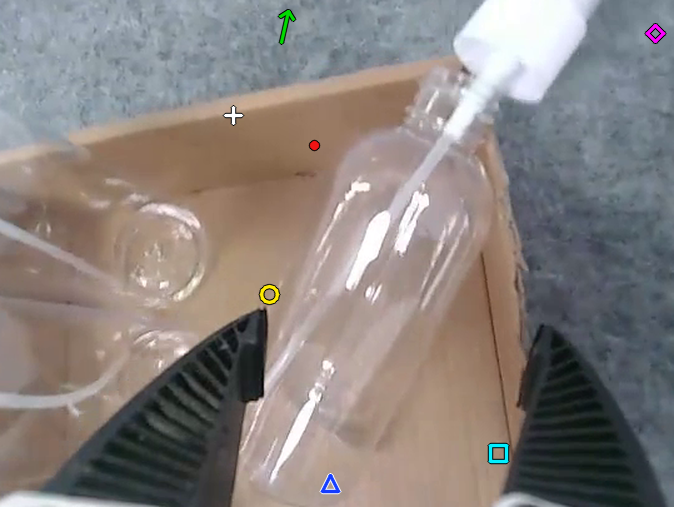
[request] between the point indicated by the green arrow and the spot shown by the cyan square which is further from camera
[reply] The point indicated by the green arrow.
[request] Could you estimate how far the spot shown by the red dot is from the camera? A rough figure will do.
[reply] Approx. 19cm.
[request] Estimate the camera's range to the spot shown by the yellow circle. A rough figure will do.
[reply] Approx. 20cm.
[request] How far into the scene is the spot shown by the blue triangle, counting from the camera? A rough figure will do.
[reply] Approx. 19cm.
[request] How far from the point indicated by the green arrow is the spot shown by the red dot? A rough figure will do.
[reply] Approx. 7cm.
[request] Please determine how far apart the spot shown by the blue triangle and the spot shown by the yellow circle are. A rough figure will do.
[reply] Approx. 7cm.
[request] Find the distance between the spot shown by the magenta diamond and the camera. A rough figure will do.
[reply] Approx. 19cm.
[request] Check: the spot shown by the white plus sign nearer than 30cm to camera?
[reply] Yes.
